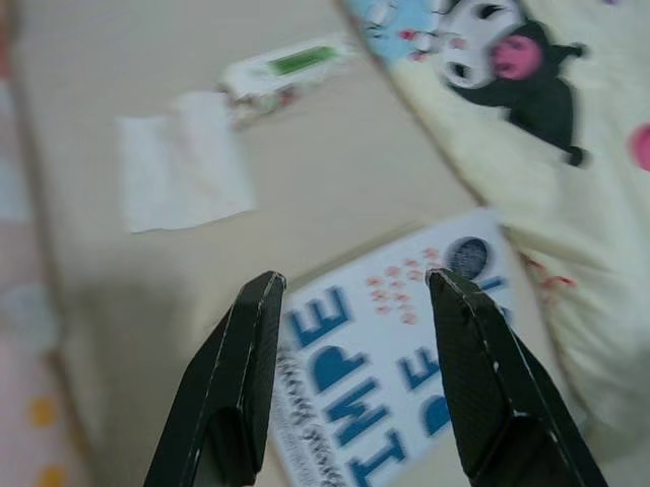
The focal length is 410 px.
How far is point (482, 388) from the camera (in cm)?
7.6
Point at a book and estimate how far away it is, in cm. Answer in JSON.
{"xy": [360, 411], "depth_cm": 26.5}
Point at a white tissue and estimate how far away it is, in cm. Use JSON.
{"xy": [186, 180], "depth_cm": 29.6}
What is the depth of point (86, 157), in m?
0.283
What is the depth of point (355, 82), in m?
0.392
